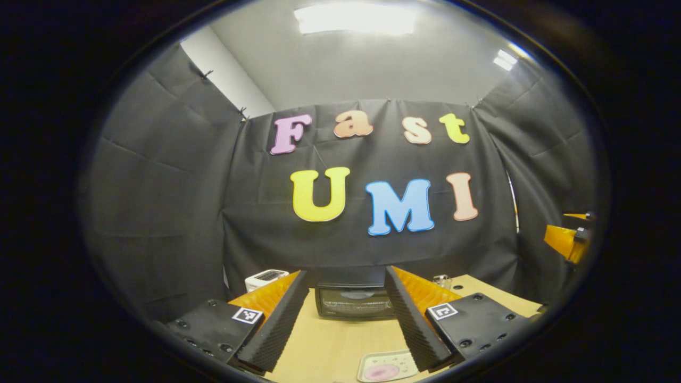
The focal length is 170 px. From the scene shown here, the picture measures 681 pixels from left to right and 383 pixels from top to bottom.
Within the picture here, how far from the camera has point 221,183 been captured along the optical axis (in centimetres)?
97.4

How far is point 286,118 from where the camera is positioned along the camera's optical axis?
118.4 centimetres

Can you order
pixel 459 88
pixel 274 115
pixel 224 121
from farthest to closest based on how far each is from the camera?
pixel 459 88
pixel 274 115
pixel 224 121

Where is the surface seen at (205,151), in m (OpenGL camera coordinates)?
(-0.888, 0.333, -0.830)

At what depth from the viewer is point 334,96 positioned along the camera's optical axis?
2.36m

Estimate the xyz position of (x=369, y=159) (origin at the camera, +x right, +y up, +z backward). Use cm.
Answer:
(17.5, 24.7, -98.6)

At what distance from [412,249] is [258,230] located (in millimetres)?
912

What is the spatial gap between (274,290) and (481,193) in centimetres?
118.4

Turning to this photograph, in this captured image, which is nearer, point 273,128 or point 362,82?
point 273,128

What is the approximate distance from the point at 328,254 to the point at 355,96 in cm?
261.7

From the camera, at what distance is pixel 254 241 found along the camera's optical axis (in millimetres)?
947

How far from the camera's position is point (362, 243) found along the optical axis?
876 millimetres

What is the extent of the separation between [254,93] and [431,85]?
2691 mm

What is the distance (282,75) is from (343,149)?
7.043 feet

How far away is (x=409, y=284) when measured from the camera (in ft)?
0.36

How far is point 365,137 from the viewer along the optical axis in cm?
101.9

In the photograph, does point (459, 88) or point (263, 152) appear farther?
point (459, 88)

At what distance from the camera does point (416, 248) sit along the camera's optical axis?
32.02 inches

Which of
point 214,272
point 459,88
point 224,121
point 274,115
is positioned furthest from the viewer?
point 459,88

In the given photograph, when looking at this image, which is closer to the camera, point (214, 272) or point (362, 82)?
point (214, 272)

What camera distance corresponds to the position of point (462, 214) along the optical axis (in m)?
0.81

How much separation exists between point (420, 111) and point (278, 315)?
1.38m

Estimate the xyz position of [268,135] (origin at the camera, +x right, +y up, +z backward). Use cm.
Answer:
(-55.4, 52.9, -115.8)
